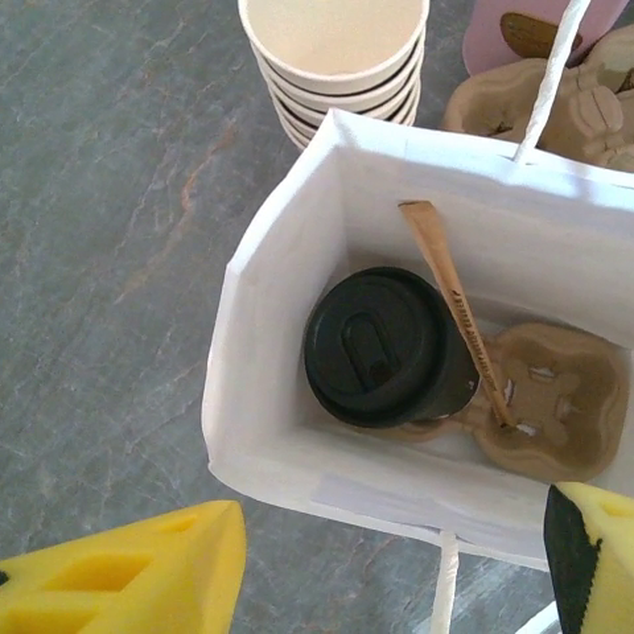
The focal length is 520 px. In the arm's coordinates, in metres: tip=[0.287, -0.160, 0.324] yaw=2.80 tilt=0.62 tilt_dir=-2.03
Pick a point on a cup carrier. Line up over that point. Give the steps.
Cup carrier: at (559, 398)
Going straight down, the gripper lands at: (365, 436)
Error right in the picture ≈ 0.151 m
Error up in the picture ≈ 0.024 m
Picture right, in the arm's axes = (cos(yaw), sin(yaw)) = (cos(2.80), sin(2.80)) = (-0.942, 0.335)
Picture up, in the arm's axes = (-sin(yaw), cos(yaw)) = (-0.335, -0.942)
Move = error right × picture right + error up × picture up = 0.151 × (-0.942, 0.335) + 0.024 × (-0.335, -0.942) = (-0.150, 0.028) m
Goal = tip + move = (0.287, -0.160) + (-0.150, 0.028) = (0.137, -0.132) m
Length of the move = √((-0.150)² + 0.028²) = 0.153 m
Lined up to begin with (within 0.02 m)? 0.153 ≥ 0.02, so no
